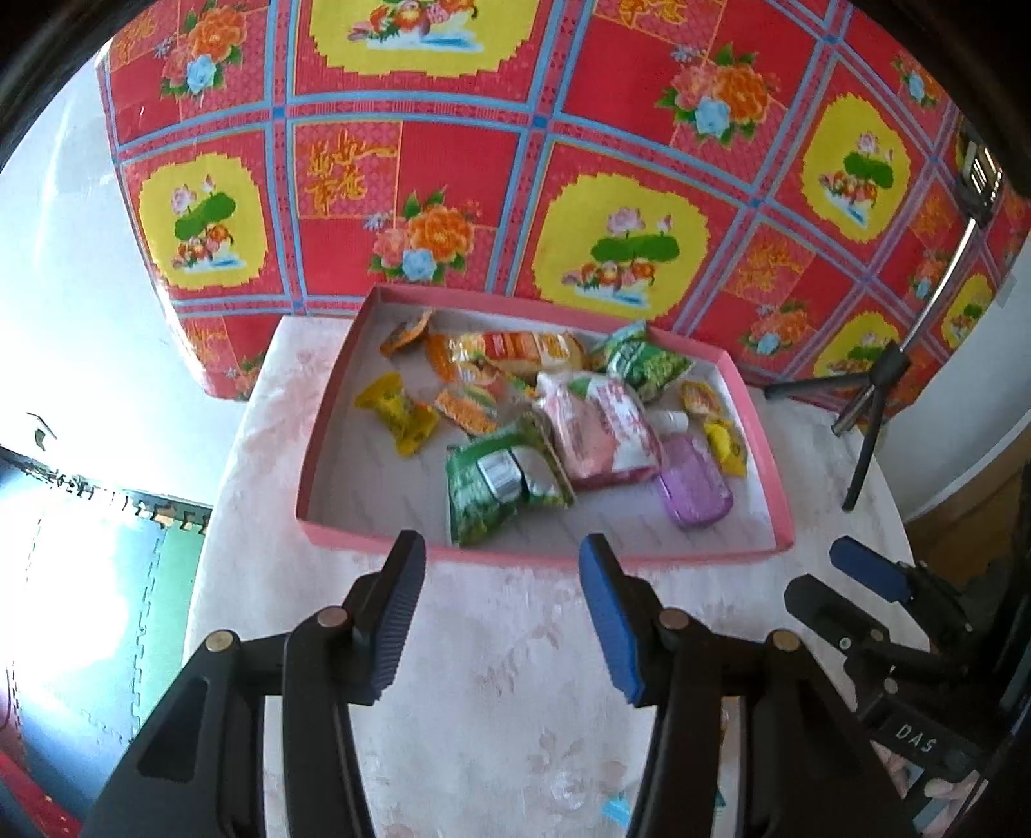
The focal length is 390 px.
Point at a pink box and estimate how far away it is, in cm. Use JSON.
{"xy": [359, 493], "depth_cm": 19.2}
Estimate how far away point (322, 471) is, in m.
0.182
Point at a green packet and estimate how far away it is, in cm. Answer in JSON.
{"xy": [510, 469], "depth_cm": 17.4}
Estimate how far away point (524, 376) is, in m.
0.233
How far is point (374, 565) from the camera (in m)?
0.174
